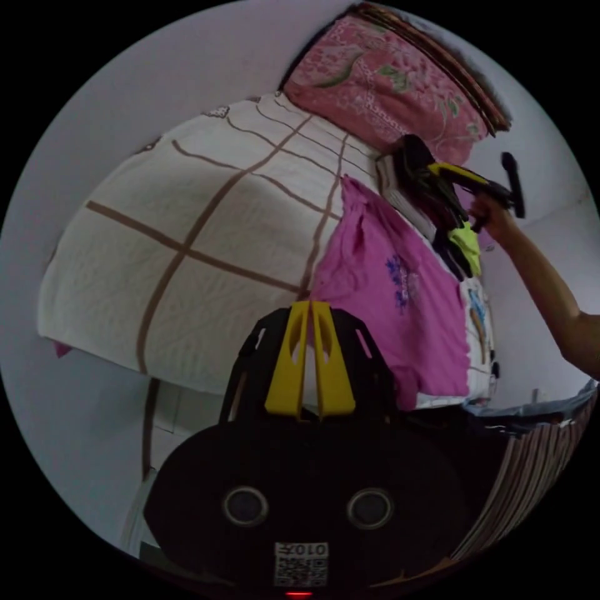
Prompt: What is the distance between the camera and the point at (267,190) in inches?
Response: That's 11.1 inches.

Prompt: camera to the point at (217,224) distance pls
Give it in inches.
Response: That's 9.1 inches.

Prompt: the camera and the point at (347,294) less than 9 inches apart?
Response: No.

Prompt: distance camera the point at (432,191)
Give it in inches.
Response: 16.2 inches or so.

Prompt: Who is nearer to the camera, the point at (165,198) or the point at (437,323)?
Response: The point at (165,198) is closer.

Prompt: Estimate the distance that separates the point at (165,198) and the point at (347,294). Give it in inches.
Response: 13.5 inches

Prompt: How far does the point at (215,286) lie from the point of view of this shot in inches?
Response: Looks like 8.6 inches.

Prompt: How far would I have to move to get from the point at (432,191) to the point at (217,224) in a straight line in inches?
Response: Straight line: 25.6 inches.

